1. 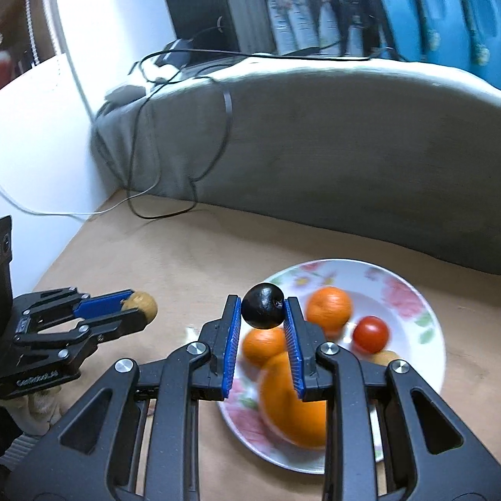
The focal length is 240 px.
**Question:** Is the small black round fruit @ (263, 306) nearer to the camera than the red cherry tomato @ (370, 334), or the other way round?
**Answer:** the small black round fruit

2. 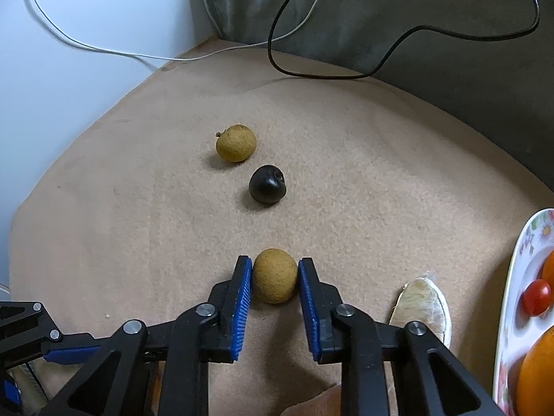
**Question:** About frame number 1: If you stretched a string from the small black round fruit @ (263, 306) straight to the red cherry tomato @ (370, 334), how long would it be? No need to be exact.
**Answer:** 0.10 m

